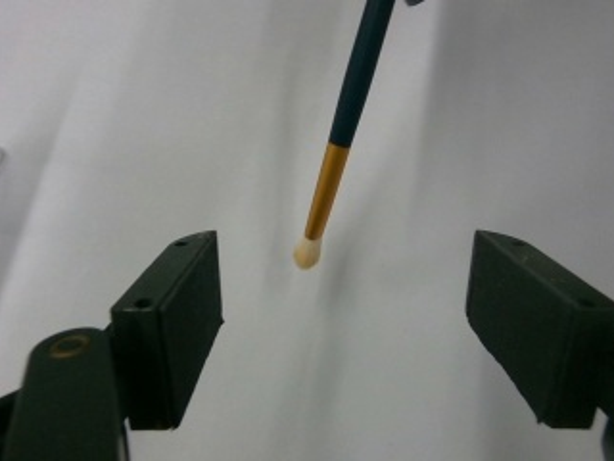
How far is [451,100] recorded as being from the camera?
0.19 metres

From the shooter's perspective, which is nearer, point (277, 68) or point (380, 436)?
point (380, 436)

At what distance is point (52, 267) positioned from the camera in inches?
7.58

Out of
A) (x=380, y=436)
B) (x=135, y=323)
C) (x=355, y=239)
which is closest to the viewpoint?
(x=135, y=323)

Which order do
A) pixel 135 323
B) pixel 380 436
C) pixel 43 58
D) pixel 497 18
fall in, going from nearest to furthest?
pixel 135 323, pixel 380 436, pixel 497 18, pixel 43 58

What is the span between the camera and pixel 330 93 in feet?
0.66

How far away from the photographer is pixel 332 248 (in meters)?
0.18

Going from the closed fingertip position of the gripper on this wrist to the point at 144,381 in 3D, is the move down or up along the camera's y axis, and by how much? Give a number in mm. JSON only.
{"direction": "down", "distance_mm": 18}

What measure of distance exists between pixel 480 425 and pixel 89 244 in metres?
0.18

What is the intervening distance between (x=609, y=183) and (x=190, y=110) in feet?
0.63

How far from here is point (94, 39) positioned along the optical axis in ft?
0.75

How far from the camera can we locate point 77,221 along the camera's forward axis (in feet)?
0.65

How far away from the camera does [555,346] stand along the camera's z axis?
70 millimetres

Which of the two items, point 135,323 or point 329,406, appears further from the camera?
point 329,406

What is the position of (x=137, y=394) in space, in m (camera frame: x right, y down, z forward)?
(-0.029, 0.028, 0.070)

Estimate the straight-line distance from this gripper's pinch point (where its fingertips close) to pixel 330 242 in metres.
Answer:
0.07

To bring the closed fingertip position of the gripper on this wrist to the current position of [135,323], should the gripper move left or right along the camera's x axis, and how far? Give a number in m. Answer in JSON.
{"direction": "left", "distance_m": 0.039}

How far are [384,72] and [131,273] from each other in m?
0.15

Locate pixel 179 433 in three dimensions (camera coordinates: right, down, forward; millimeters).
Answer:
(-51, 81, 166)

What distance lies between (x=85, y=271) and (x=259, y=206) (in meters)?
0.09

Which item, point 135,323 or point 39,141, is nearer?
point 135,323

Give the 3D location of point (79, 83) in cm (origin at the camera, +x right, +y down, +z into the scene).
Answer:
(-12.0, -7.8, 22.1)

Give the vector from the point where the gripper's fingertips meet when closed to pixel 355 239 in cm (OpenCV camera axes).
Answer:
(1.0, -0.4, 6.7)

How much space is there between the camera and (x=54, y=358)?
64 millimetres

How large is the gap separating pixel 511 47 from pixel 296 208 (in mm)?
129

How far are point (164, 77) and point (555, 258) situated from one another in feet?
0.67

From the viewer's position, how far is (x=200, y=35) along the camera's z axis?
0.22 meters
